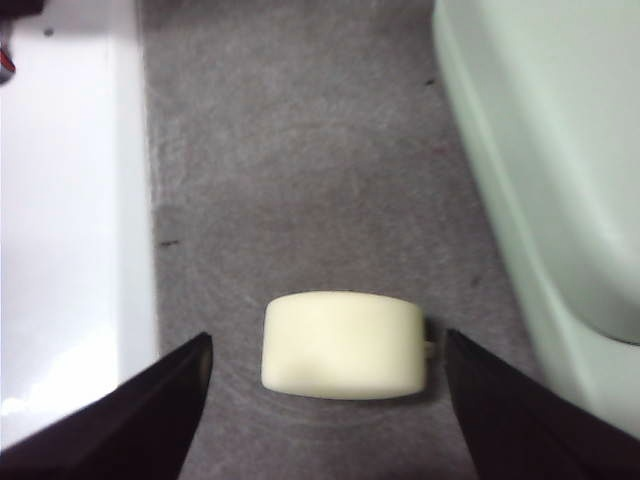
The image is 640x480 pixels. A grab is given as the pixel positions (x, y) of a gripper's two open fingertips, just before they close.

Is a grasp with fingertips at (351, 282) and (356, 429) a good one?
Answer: Yes

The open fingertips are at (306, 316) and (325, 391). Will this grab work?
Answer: No

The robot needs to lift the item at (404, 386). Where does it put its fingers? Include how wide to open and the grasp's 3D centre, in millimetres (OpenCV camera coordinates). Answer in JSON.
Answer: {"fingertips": [[342, 430], [346, 281]], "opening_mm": 59, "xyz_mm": [7, 46, 184]}

